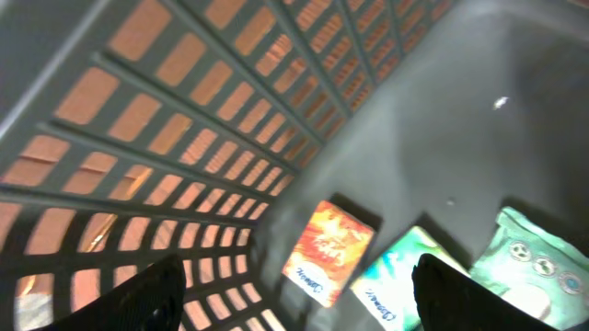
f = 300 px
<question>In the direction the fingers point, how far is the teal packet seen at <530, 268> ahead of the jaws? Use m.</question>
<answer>0.075</answer>
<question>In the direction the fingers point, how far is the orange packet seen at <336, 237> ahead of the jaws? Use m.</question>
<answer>0.126</answer>
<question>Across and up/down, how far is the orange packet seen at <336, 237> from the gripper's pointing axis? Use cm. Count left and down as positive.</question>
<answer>(-3.3, 9.0)</answer>
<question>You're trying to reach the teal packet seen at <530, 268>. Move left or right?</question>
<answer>right</answer>
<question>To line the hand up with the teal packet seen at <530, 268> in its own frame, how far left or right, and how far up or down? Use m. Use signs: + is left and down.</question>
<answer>(-0.155, 0.074)</answer>
